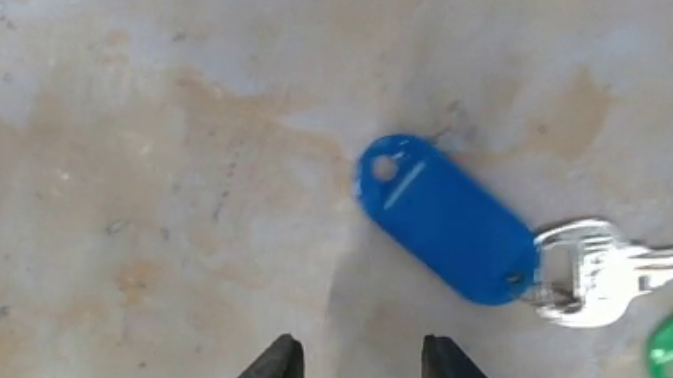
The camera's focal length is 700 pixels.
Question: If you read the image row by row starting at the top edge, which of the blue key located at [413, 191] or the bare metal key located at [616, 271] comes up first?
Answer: the blue key

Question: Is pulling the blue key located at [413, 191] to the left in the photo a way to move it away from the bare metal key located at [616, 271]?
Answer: yes

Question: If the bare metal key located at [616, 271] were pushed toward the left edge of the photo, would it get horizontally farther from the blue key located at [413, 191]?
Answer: no

